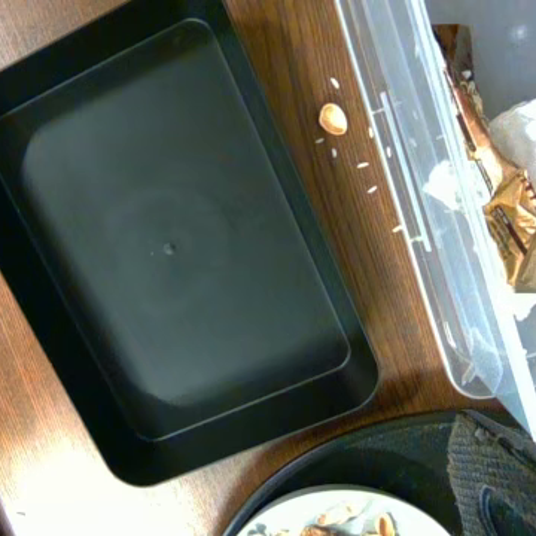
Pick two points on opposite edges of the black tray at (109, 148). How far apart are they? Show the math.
True span ≈ 27.5 cm
Edges: (62, 39), (244, 447)
Span in the image = √((244 − 62)² + (447 − 39)²) = 447 px
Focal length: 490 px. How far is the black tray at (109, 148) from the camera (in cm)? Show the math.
Depth = focal length × true span / span in the image = 490 × 27.5 / 447 = 30.1 cm
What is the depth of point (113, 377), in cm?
34.6
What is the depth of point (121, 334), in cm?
33.9
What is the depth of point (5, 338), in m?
0.346
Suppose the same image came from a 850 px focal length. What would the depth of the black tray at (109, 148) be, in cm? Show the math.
Depth = focal length × true span / span in the image = 850 × 27.5 / 447 = 52.3 cm
